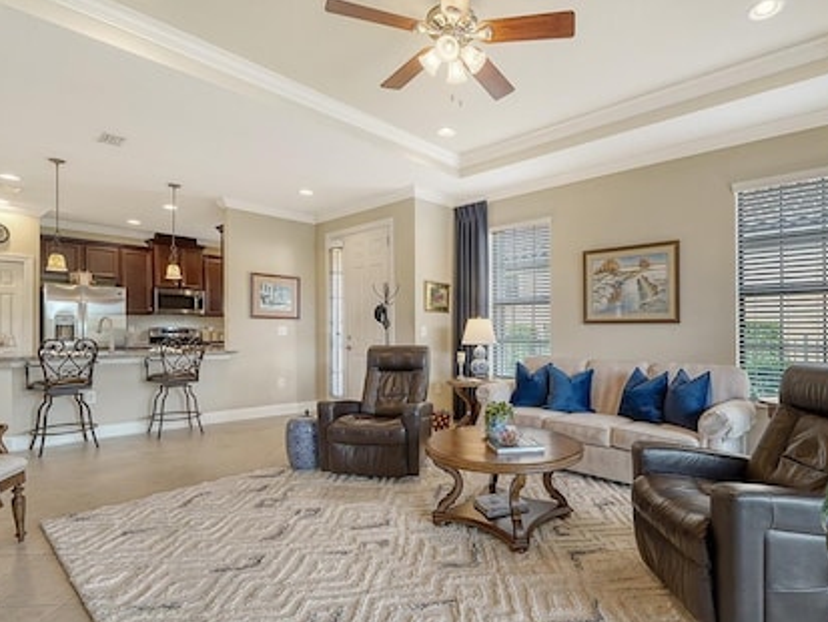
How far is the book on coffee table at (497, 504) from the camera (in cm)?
297.3
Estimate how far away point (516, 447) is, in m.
2.832
